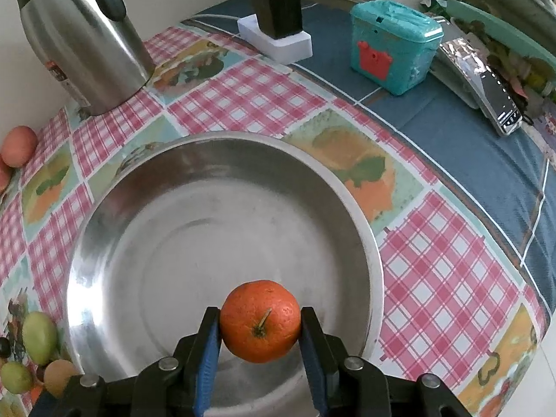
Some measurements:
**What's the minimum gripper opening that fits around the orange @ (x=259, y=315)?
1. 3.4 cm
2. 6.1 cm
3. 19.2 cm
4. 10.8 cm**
1

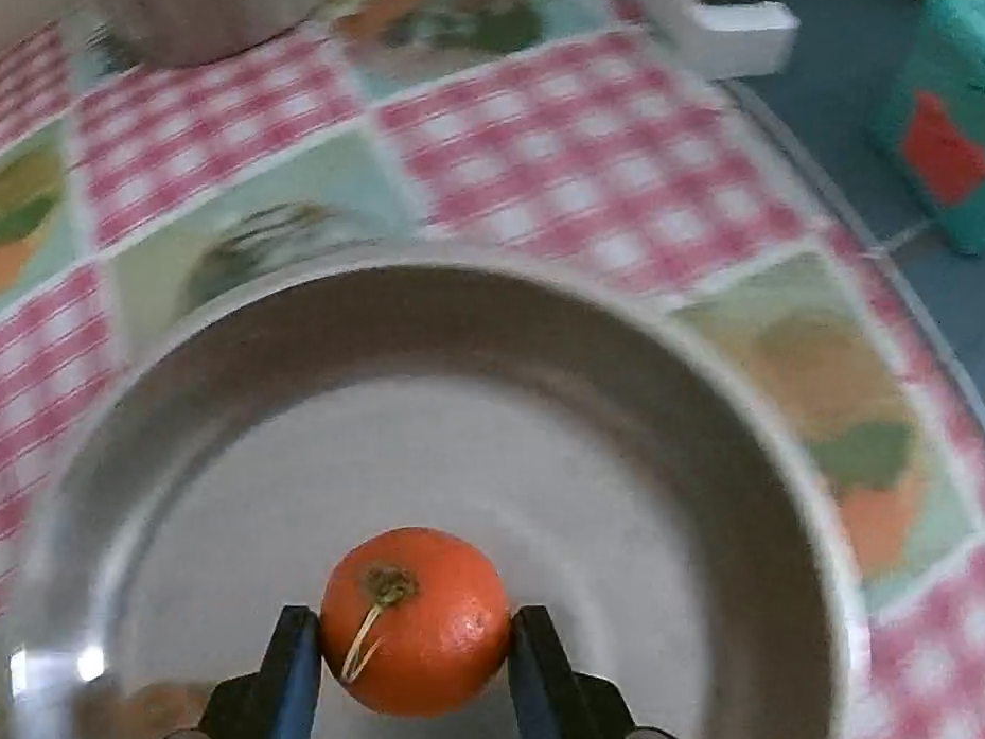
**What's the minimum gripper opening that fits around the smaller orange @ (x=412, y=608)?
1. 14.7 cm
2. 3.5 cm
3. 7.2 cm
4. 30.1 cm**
2

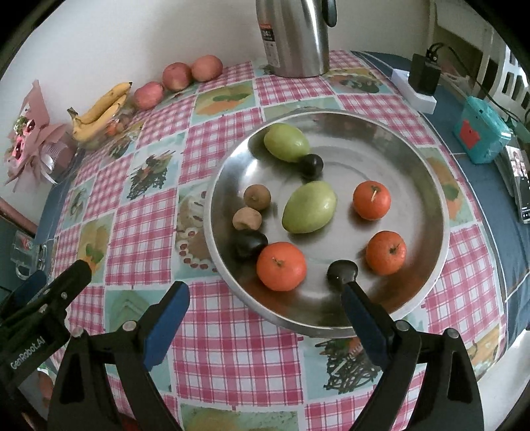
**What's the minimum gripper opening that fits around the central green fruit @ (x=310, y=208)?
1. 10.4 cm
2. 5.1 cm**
2

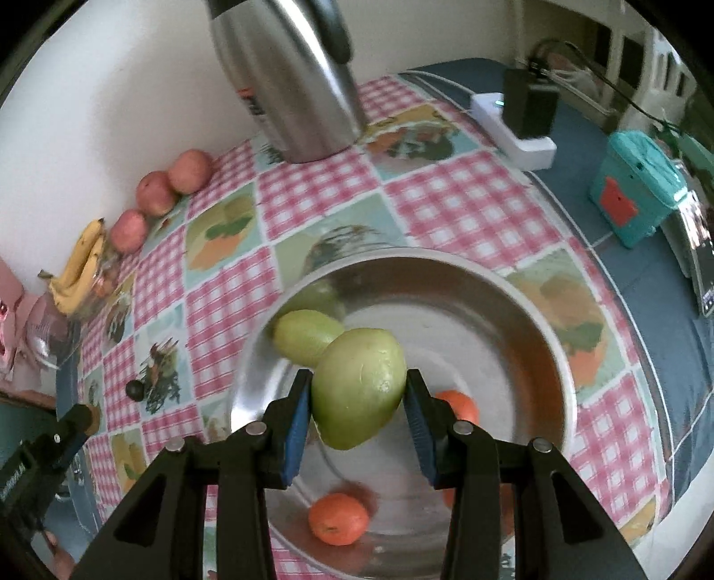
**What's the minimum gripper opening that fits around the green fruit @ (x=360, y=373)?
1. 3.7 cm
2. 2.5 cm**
1

